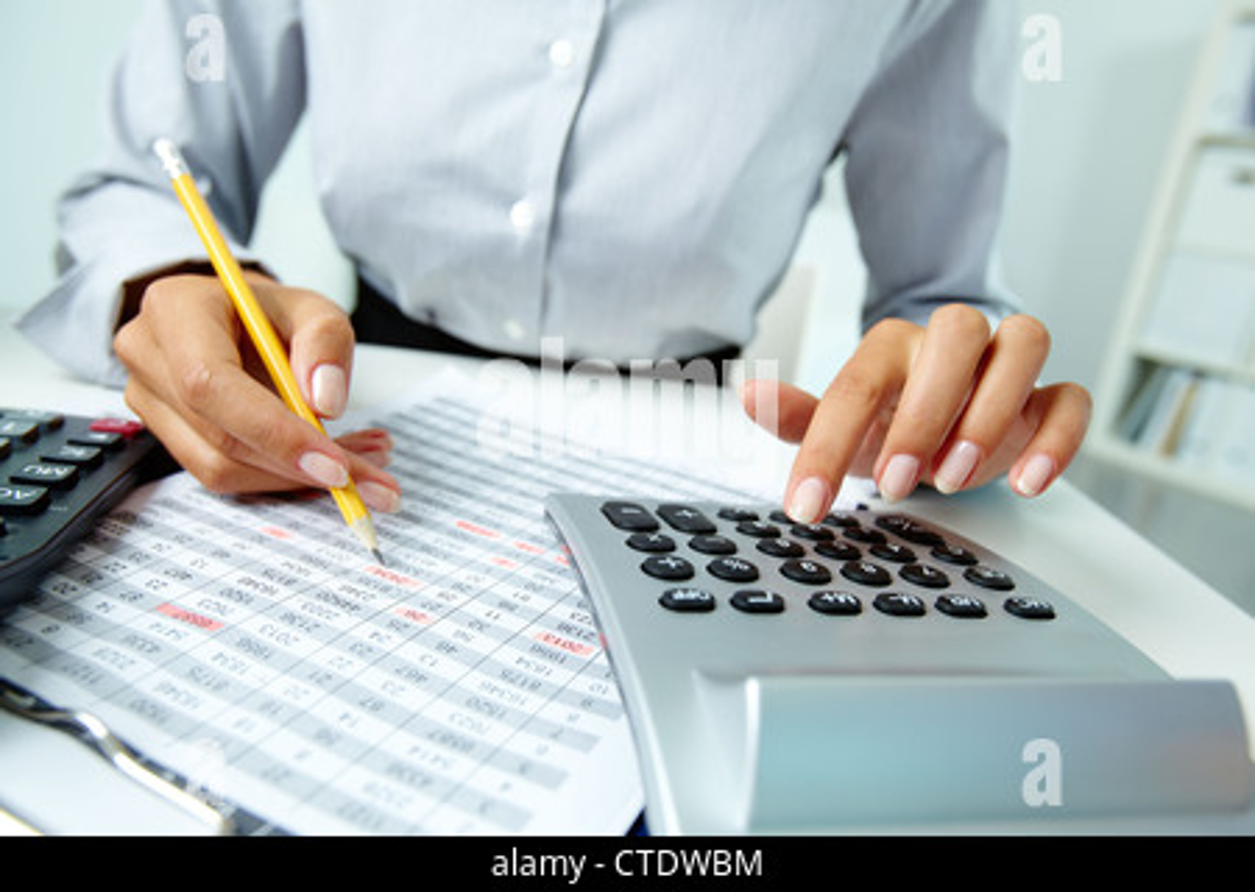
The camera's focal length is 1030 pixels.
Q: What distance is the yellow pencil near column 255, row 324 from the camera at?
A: 34.7 centimetres from the camera.
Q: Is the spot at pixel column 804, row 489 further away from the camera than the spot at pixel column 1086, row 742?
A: yes
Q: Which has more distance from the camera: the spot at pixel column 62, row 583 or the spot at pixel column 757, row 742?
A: It's the spot at pixel column 62, row 583.
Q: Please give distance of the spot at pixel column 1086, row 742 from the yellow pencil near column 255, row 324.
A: I get 27.7 centimetres.
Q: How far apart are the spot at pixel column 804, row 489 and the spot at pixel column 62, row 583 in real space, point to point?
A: They're about 21.0 centimetres apart.
